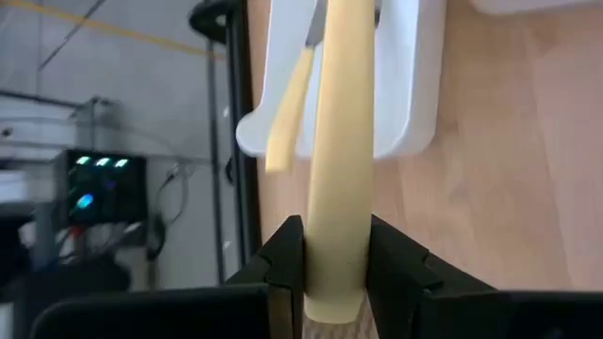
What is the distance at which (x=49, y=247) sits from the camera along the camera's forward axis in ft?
6.052

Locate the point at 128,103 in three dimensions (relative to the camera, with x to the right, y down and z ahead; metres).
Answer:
(-1.363, -0.522, 2.419)

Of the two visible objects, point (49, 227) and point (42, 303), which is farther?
point (49, 227)

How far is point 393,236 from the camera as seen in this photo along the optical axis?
0.278 ft

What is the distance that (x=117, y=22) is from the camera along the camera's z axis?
2624 millimetres

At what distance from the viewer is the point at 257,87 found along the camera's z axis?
12.42 inches

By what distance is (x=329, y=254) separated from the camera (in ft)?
0.273

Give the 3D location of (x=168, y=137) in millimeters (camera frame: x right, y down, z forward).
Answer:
(-884, -214, 2044)

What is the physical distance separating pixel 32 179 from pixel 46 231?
85.6 cm

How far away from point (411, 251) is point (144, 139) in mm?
2470

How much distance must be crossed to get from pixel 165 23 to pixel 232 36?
218.6 centimetres

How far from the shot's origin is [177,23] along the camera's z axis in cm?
204.4

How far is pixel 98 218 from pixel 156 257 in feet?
1.444

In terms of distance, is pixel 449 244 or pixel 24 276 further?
pixel 24 276

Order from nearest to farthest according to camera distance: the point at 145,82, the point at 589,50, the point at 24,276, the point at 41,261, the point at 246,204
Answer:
the point at 589,50 → the point at 246,204 → the point at 24,276 → the point at 41,261 → the point at 145,82

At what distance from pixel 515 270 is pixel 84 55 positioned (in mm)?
3810

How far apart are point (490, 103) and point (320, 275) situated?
0.604 ft

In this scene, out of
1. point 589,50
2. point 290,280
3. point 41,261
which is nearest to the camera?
point 290,280

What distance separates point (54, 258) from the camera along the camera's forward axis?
184.4 centimetres

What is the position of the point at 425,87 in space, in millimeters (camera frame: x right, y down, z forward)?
(82, -54, 202)

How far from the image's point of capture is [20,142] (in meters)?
2.446

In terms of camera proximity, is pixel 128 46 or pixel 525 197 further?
pixel 128 46

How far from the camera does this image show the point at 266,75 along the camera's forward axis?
239 millimetres
